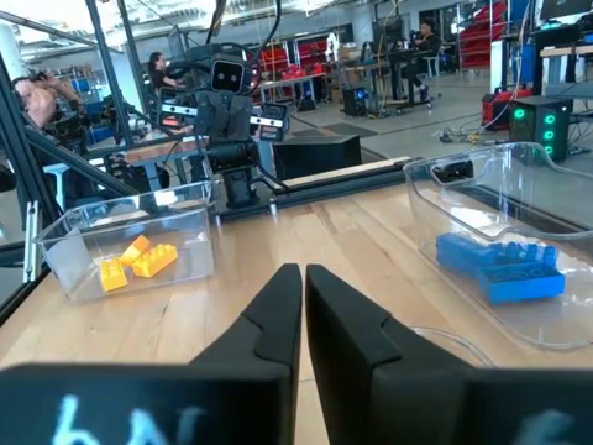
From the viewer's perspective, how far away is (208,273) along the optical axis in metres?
0.539

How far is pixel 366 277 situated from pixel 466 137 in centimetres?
426.1

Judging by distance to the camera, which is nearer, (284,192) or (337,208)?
(337,208)

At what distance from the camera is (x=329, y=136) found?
2879 mm

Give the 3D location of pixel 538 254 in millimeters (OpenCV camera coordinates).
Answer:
(237, 31, 414)

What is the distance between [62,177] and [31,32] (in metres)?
4.787

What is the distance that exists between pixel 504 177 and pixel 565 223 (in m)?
0.091

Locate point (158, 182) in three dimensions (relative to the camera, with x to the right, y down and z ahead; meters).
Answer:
(-0.699, -0.204, 1.959)

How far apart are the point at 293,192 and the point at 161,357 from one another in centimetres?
47.5

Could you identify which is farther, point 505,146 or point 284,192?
point 284,192

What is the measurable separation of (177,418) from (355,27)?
6.191 m

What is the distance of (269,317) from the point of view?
74 mm

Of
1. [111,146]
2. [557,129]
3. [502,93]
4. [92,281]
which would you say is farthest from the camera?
[502,93]

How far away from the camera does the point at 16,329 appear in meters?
0.475

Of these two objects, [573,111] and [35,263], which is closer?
[35,263]

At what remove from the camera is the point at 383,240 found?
56.7 centimetres

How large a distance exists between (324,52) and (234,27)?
4.379 ft

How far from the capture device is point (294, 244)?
23.62 inches

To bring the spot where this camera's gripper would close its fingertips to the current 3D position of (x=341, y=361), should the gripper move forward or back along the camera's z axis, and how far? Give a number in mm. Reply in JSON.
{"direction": "back", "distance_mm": 35}

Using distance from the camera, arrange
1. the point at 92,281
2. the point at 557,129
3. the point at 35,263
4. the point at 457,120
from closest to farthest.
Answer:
the point at 92,281 → the point at 35,263 → the point at 557,129 → the point at 457,120

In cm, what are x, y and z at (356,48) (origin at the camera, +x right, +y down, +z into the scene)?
(82.7, -244.0, 565.0)

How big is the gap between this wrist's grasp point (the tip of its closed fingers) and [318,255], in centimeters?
44.6

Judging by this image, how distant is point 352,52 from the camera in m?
5.672

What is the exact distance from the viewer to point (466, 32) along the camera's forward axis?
5.766 meters

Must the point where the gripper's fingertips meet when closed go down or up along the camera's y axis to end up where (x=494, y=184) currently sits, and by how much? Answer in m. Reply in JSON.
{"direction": "up", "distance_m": 0.075}

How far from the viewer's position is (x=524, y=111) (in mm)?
3566

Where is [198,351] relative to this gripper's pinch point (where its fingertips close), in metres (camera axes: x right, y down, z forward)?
(-0.098, 0.110, 0.278)
